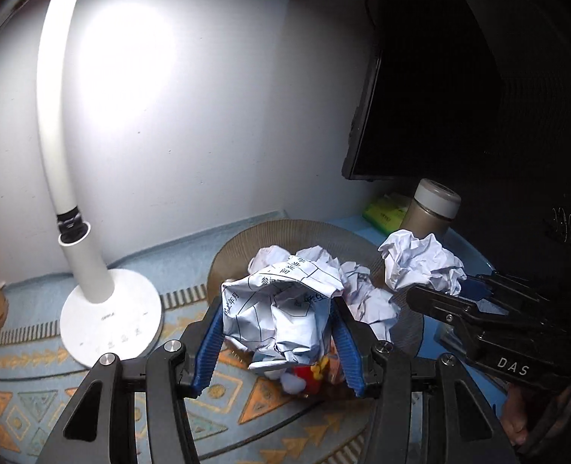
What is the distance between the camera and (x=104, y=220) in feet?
0.823

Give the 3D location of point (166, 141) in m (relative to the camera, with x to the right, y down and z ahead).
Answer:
(-0.150, -0.117, 0.252)

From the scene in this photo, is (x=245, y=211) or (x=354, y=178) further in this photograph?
(x=245, y=211)

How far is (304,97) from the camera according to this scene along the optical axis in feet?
1.046

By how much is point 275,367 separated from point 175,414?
59 mm

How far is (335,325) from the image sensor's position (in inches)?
3.88

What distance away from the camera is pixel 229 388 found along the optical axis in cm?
20.2

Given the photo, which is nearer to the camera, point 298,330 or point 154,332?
point 298,330

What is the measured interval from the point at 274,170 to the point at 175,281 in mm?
233

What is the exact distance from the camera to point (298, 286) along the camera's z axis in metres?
0.098

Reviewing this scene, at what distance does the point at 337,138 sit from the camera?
402mm

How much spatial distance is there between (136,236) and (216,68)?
0.854 ft

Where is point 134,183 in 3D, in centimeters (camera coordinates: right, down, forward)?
(-19.8, -6.6, 25.6)

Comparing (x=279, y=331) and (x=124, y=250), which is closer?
(x=279, y=331)

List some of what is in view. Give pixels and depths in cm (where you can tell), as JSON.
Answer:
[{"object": "white desk lamp", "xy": [105, 318], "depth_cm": 20.8}, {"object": "woven basket", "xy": [298, 227], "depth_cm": 36.1}, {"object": "patterned mat", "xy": [34, 401]}, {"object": "crumpled printed paper ball", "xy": [279, 314], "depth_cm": 9.0}]

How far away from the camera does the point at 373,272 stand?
13.40 inches

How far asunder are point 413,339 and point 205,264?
31.2 cm

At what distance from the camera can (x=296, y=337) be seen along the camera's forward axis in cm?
8.5
